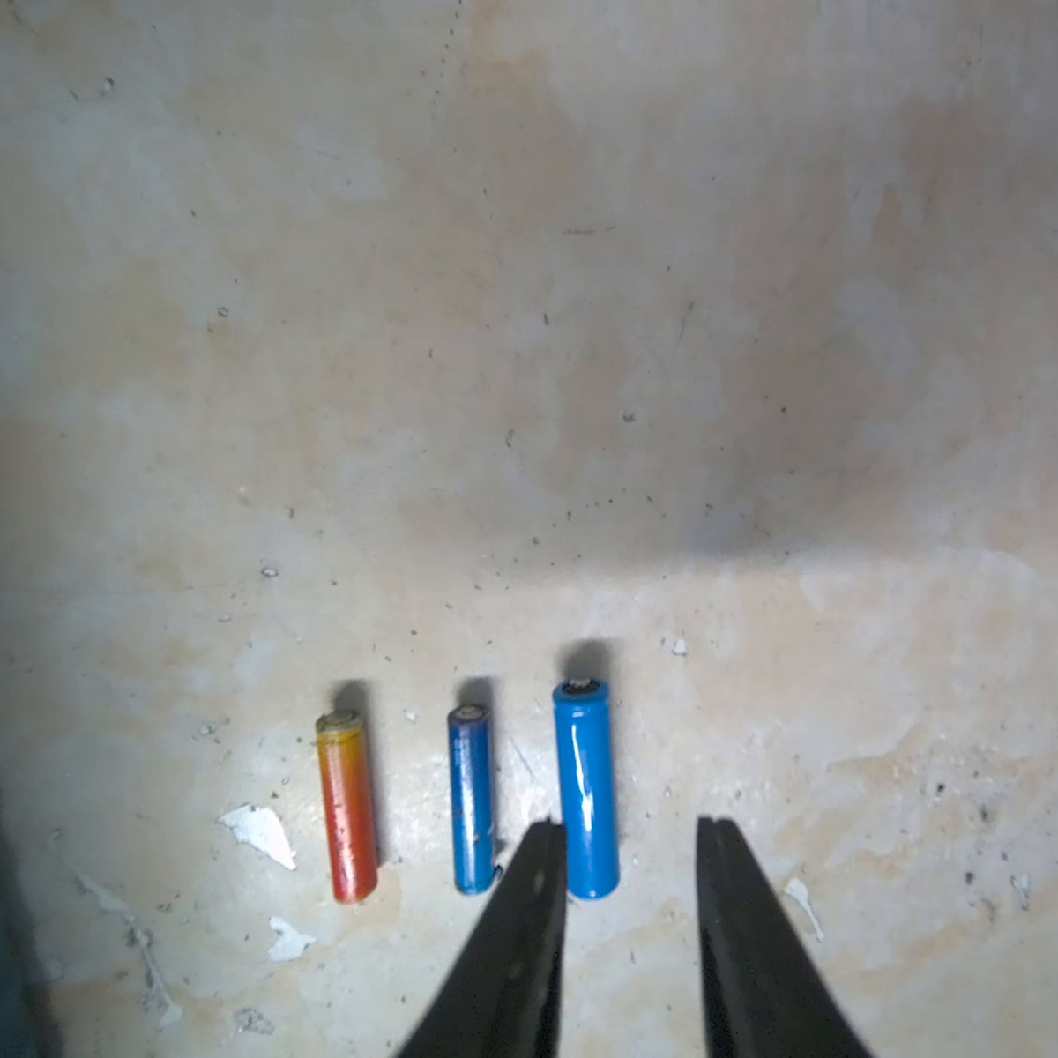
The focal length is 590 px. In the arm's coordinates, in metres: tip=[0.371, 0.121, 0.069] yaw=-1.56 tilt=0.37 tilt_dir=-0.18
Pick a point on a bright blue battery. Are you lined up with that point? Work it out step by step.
Bright blue battery: at (580, 696)
Going straight down, the gripper lands at: (593, 730)
Error right in the picture ~ -0.003 m
Error up in the picture ~ 0.007 m
Picture right, in the arm's axes = (cos(yaw), sin(yaw)) = (cos(-1.56), sin(-1.56)) = (0.011, -1.000)
Picture up, in the arm's axes = (-sin(yaw), cos(yaw)) = (1.000, 0.011)
Move = error right * picture right + error up * picture up = -0.003 * (0.011, -1.000) + 0.007 * (1.000, 0.011) = (0.007, 0.003) m
Goal = tip + move = (0.371, 0.121) + (0.007, 0.003) = (0.378, 0.124) m
Length of the move = sqrt(0.007**2 + 0.003**2) = 0.008 m
Lined up (within 0.02 m)? 0.008 < 0.02, so yes
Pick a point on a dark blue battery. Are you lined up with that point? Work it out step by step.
Dark blue battery: at (468, 721)
Going straight down, the gripper lands at: (593, 730)
Error right in the picture ~ -0.029 m
Error up in the picture ~ 0.000 m
Picture right, in the arm's axes = (cos(yaw), sin(yaw)) = (cos(-1.56), sin(-1.56)) = (0.011, -1.000)
Picture up, in the arm's axes = (-sin(yaw), cos(yaw)) = (1.000, 0.011)
Move = error right * picture right + error up * picture up = -0.029 * (0.011, -1.000) + 0.000 * (1.000, 0.011) = (0.000, 0.029) m
Goal = tip + move = (0.371, 0.121) + (0.000, 0.029) = (0.371, 0.150) m
Length of the move = sqrt(0.000**2 + 0.029**2) = 0.029 m
Lined up (within 0.02 m)? 0.029 >= 0.02, so no
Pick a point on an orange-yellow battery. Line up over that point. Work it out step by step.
Orange-yellow battery: at (345, 773)
Going straight down, the gripper lands at: (593, 730)
Error right in the picture ~ -0.058 m
Error up in the picture ~ -0.009 m
Picture right, in the arm's axes = (cos(yaw), sin(yaw)) = (cos(-1.56), sin(-1.56)) = (0.011, -1.000)
Picture up, in the arm's axes = (-sin(yaw), cos(yaw)) = (1.000, 0.011)
Move = error right * picture right + error up * picture up = -0.058 * (0.011, -1.000) + (-0.009) * (1.000, 0.011) = (-0.010, 0.058) m
Goal = tip + move = (0.371, 0.121) + (-0.010, 0.058) = (0.361, 0.179) m
Length of the move = sqrt((-0.010)**2 + 0.058**2) = 0.059 m
Lined up already (within 0.02 m)? 0.059 >= 0.02, so no
